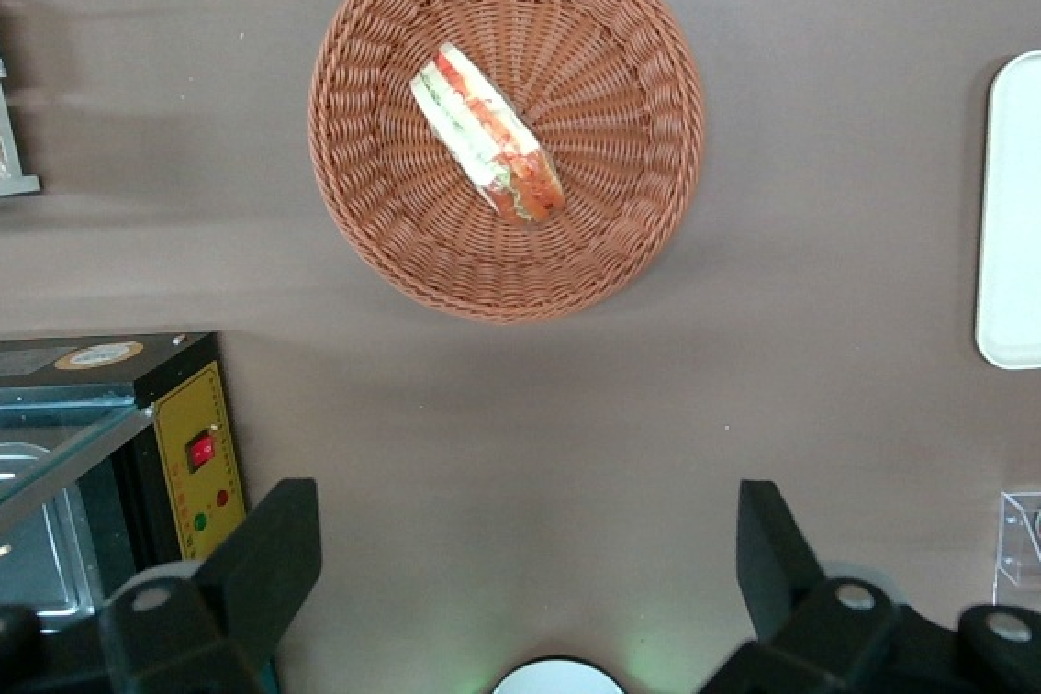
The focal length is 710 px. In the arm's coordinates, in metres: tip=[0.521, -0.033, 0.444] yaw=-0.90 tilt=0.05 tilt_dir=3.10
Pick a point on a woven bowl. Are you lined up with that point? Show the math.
Woven bowl: at (601, 206)
Going straight down, the gripper lands at: (585, 221)
Gap right in the image ≈ 0.013 m
Gap up in the image ≈ 0.011 m
Image right, in the arm's axes = (cos(yaw), sin(yaw)) = (cos(-0.90), sin(-0.90)) = (0.622, -0.783)
Image up, in the arm's axes = (-sin(yaw), cos(yaw)) = (0.783, 0.622)
Move = gap right × image right + gap up × image up = 0.013 × (0.622, -0.783) + 0.011 × (0.783, 0.622) = (0.017, -0.003) m
Target = tip + move = (0.521, -0.033) + (0.017, -0.003) = (0.538, -0.036) m
Length of the move = √(0.017² + (-0.003)²) = 0.017 m
Lined up (within 0.02 m)? 0.017 < 0.02, so yes
